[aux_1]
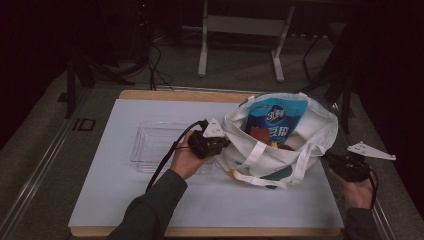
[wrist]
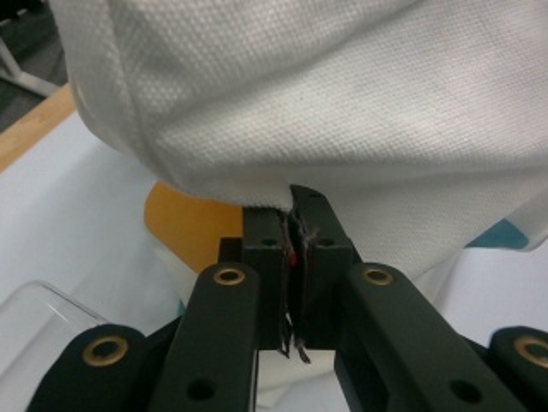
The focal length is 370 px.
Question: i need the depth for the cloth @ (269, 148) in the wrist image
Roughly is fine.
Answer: 9 cm.

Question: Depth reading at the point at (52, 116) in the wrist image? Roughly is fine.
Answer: 41 cm.

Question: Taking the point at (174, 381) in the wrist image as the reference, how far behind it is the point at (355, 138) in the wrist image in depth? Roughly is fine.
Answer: 4 cm.

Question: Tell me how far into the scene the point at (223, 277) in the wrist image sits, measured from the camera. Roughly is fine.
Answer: 8 cm.

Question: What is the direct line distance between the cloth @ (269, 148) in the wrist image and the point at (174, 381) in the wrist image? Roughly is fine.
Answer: 6 cm.

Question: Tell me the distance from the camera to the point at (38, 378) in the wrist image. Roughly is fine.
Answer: 22 cm.

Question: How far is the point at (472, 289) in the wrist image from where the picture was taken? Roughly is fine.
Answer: 25 cm.

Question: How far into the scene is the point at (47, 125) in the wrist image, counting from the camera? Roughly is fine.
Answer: 40 cm.

